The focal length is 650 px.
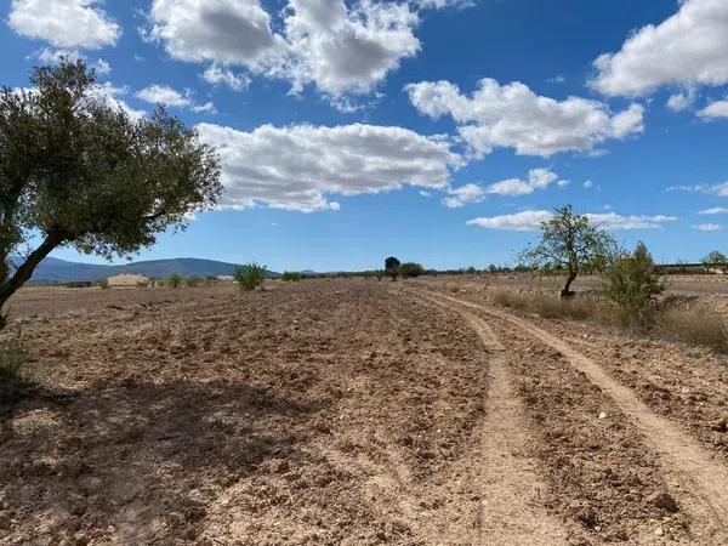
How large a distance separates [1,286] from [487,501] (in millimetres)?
8878

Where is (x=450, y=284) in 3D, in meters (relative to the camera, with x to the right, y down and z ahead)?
(8.44, 1.12, 62.94)

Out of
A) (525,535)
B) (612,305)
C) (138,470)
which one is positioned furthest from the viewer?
(612,305)

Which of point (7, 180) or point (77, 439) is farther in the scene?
point (7, 180)

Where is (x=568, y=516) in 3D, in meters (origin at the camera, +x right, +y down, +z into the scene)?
(1.72, 2.05, 5.45)

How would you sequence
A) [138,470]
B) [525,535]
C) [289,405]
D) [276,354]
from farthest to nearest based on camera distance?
[276,354] → [289,405] → [138,470] → [525,535]

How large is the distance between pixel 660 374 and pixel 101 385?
1011 centimetres

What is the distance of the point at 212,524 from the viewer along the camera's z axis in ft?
17.9

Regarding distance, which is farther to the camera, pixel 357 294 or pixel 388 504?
pixel 357 294

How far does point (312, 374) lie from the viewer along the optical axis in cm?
1225

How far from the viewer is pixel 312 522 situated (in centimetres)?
547

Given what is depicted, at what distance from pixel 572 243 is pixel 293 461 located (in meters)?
30.7

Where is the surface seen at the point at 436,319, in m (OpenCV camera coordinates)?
(2.78, 1.80, 24.94)

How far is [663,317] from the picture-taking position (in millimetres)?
21047

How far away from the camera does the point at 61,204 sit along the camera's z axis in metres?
10.3

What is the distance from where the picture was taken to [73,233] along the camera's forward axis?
10750 mm

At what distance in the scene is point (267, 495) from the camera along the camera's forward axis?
602 cm

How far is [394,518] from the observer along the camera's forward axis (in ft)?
18.1

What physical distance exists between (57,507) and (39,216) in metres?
5.84

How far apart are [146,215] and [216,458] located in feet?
20.6

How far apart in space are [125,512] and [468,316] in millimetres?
22225

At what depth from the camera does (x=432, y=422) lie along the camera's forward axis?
854 centimetres

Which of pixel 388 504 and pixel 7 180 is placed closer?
pixel 388 504
